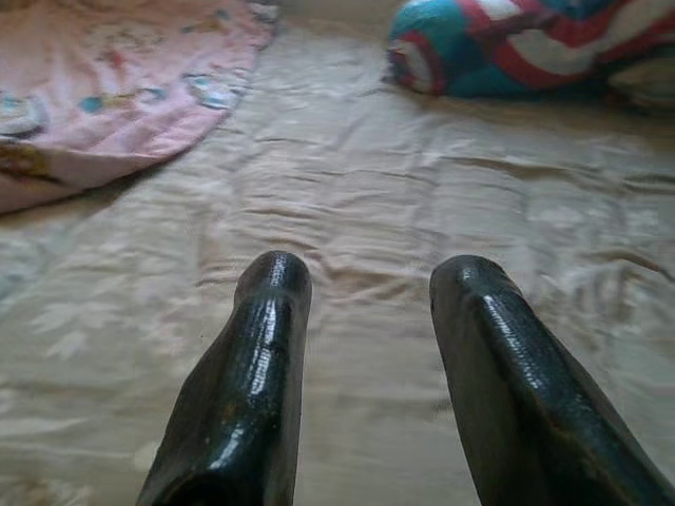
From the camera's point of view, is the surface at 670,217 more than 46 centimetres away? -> Yep
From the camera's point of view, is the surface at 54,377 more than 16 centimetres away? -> Yep
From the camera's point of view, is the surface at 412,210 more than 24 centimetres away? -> Yep
